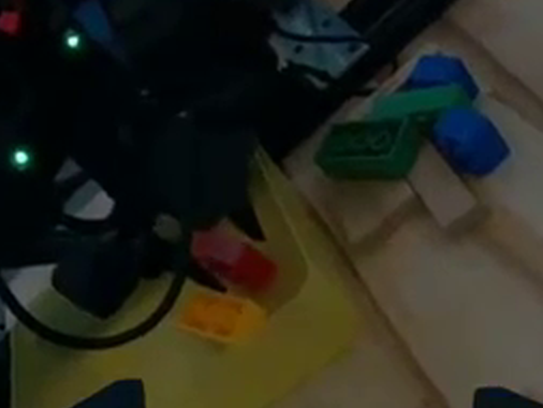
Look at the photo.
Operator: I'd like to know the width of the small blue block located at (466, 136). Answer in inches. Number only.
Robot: 1.7
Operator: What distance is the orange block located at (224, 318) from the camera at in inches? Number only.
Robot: 18.9
